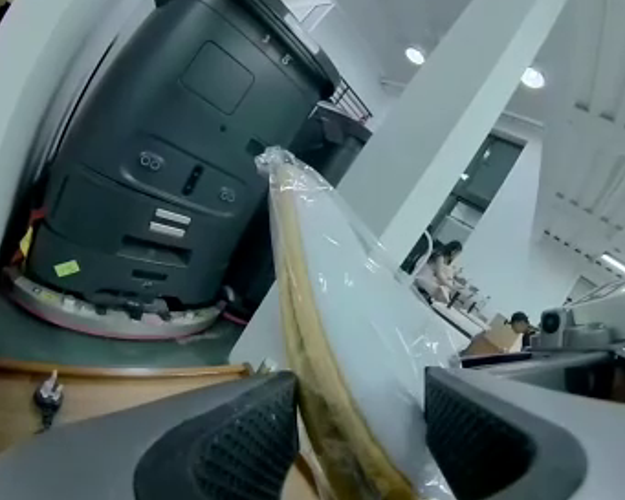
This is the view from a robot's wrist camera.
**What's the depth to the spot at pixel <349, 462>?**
0.08 m

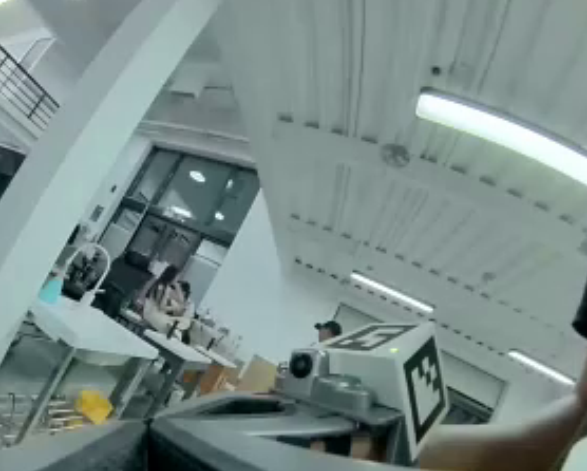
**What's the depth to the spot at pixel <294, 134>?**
3.02 m

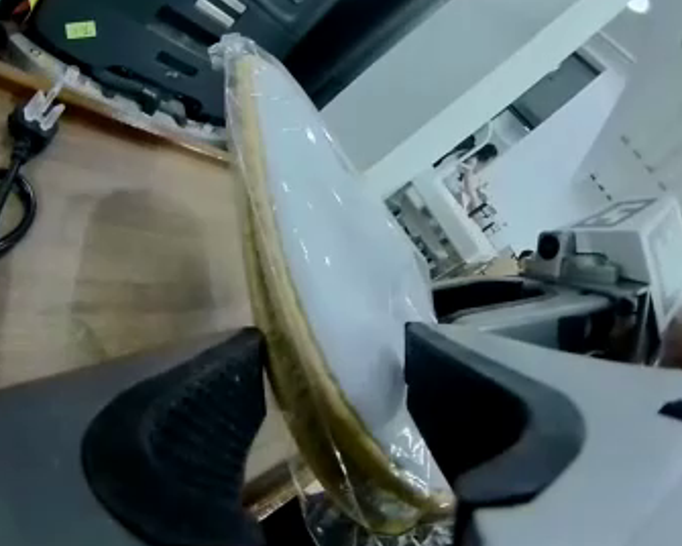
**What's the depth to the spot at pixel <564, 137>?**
4.45 m

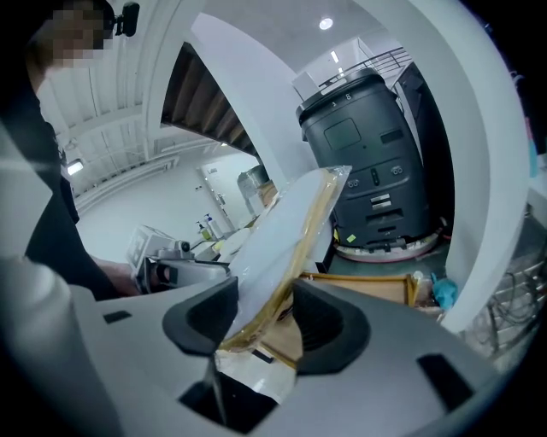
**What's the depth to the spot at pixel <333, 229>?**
1.05 m

